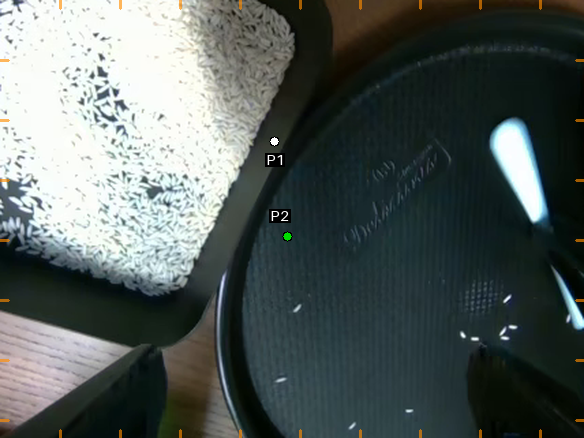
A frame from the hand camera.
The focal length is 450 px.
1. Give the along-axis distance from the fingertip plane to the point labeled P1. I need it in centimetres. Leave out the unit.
16.1
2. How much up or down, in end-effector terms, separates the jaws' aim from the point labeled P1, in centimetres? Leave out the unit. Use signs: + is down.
-0.1
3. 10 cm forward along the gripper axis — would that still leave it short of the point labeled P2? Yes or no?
Yes
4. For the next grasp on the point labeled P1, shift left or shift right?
left
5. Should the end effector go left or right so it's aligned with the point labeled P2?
left
